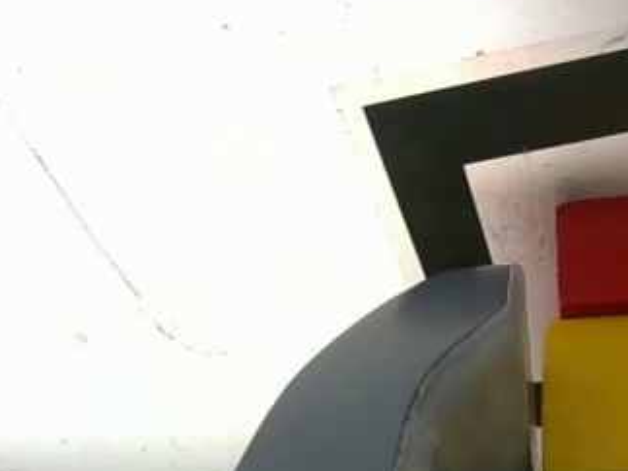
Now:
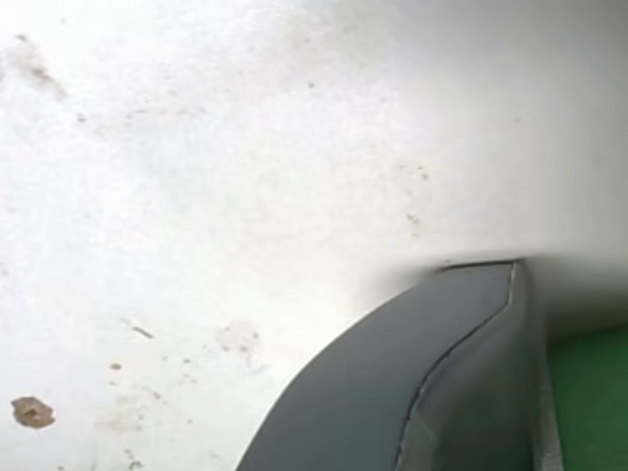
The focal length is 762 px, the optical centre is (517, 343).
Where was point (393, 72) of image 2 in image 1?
out of view
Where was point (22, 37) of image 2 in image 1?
out of view
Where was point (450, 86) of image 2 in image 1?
out of view
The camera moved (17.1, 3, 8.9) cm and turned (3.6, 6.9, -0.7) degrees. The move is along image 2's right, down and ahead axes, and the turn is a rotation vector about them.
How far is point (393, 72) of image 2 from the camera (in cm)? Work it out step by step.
Same point in image 1: out of view, so can't triangulate
Estimated depth ≈ 11.4 cm
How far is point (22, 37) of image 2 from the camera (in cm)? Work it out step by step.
Same point in image 1: out of view, so can't triangulate
Estimated depth ≈ 10.8 cm
